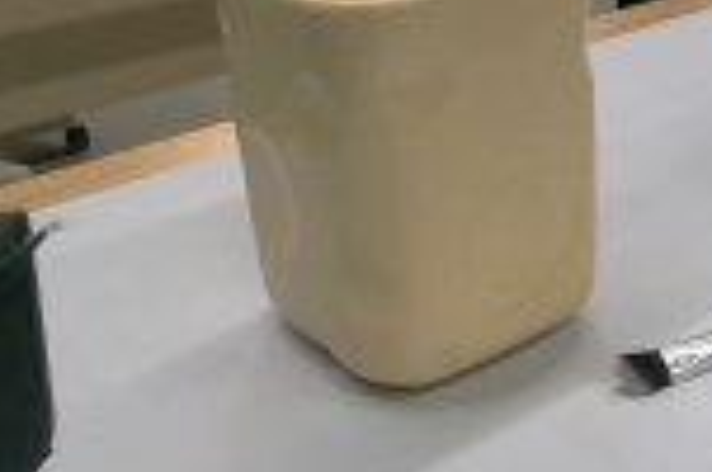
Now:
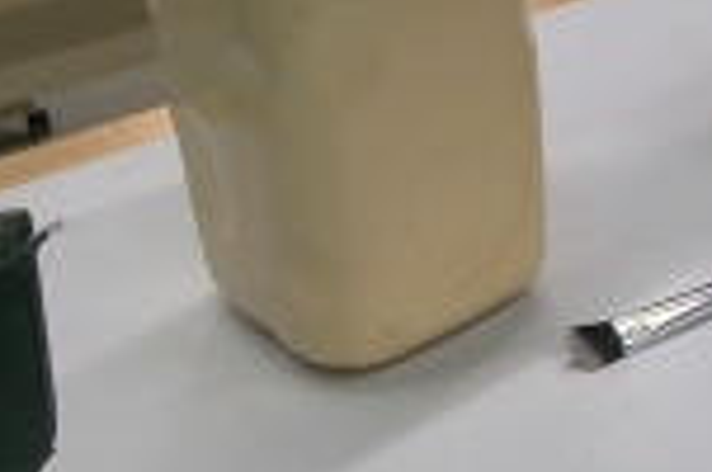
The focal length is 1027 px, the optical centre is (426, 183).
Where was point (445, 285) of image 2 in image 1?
[497, 309]
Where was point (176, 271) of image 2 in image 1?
[232, 286]
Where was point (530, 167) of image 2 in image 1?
[583, 196]
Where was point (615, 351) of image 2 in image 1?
[662, 379]
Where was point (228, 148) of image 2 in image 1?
[293, 168]
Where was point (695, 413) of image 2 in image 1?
out of view
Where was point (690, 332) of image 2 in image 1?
out of view
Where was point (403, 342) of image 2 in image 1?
[454, 363]
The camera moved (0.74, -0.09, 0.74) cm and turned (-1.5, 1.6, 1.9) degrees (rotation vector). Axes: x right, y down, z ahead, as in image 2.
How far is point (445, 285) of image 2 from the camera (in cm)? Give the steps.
In image 1: (497, 309)
Lens distortion: small
Without the rotation = (497, 309) rotated by (1.5, -1.6, -1.9) degrees = (472, 280)
Parallax in x = 472 - 445 = 27 px
Pixels from centre = 472 - 426 = 46 px
Depth = (focal length * move right - pixels from centre * move ahead) / parallax = (1027 * 0.74 - 46 * 0.74) / 27 = (759.98 - 34.04) / 27 = 725.94 / 27 = 26.9 cm
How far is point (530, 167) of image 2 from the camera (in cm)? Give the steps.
In image 1: (583, 196)
Lens distortion: small
Without the rotation = (583, 196) rotated by (1.5, -1.6, -1.9) degrees = (554, 164)
Parallax in x = 554 - 530 = 24 px
Pixels from centre = 554 - 426 = 128 px
Depth = (focal length * move right - pixels from centre * move ahead) / parallax = (1027 * 0.74 - 128 * 0.74) / 24 = (759.98 - 94.72) / 24 = 665.26 / 24 = 27.7 cm
